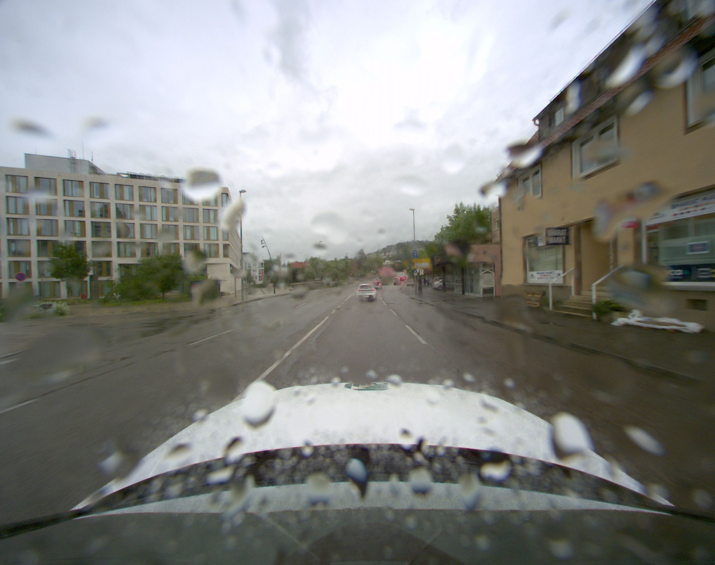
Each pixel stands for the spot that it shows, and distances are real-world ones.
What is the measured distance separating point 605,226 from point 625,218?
2.53 meters

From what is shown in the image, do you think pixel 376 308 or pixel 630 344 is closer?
pixel 630 344

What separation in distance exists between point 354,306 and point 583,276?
11.9 meters

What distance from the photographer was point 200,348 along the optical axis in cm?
681

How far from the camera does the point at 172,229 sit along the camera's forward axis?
48.9 meters

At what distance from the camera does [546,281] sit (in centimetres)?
1224

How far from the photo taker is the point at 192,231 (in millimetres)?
50088

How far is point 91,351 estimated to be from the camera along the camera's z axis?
7.24 metres

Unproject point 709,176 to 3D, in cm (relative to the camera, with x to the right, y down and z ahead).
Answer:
(815, -240, 628)

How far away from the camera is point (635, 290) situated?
318 inches

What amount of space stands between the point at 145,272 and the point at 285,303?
1855 centimetres

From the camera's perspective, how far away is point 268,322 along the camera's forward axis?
11345mm

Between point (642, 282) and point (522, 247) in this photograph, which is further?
point (522, 247)

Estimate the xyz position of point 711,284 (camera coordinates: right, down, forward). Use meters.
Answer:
(8.30, 0.08, 6.36)

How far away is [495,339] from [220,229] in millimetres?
55321

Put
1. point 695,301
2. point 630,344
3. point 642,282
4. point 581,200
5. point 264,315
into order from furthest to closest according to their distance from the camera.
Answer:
point 264,315
point 581,200
point 642,282
point 695,301
point 630,344

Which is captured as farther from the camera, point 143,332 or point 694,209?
point 143,332

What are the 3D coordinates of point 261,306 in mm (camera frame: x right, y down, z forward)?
(-7578, 1927, 20153)

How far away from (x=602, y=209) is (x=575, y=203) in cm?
127

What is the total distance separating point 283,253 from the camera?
171 feet

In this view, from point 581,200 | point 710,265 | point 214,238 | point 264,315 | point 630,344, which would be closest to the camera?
point 630,344

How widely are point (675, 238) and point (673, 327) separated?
109 inches

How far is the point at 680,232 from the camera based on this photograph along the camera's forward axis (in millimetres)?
7363
